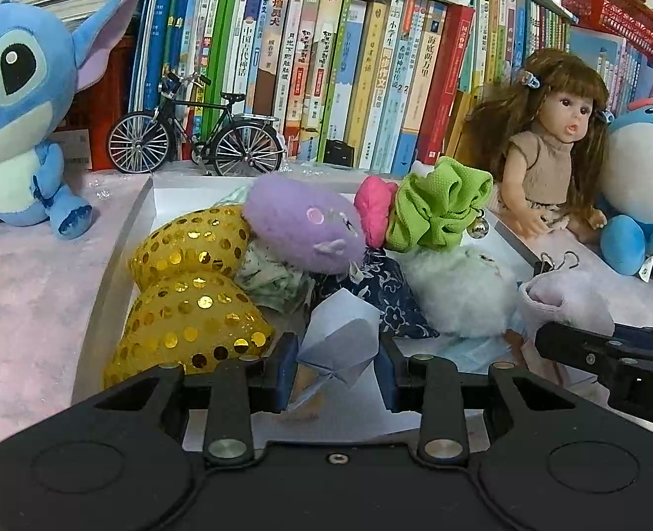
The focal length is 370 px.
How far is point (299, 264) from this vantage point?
186 mm

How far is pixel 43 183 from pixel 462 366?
1.037 feet

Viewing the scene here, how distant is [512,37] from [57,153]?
1.817 feet

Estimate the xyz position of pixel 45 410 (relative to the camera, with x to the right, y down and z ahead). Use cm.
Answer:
(-13.5, 7.1, 12.8)

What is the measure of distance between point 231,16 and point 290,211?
0.873 ft

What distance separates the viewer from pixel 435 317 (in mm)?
208

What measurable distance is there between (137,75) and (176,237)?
23.3 cm

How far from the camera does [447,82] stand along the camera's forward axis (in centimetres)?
37.6

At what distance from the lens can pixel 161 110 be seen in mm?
305

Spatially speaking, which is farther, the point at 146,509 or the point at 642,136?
the point at 642,136

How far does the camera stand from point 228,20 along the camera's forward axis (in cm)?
30.1

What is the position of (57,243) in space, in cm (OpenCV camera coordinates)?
(-20.4, -1.4, 22.4)

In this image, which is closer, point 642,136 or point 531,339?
point 531,339

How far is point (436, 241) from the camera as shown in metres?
0.23

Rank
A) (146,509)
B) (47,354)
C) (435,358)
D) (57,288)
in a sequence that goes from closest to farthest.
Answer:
(146,509)
(435,358)
(47,354)
(57,288)

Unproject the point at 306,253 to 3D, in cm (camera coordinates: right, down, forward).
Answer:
(-1.0, -0.6, 17.8)

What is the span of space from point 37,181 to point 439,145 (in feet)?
1.38

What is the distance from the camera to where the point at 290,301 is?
0.20 m

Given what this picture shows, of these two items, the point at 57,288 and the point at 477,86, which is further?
the point at 477,86

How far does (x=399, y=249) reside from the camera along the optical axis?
0.760 feet

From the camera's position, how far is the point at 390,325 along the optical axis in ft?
0.65

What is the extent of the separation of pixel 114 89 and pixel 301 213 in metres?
0.27

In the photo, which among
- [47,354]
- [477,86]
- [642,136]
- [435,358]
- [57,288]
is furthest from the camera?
[477,86]
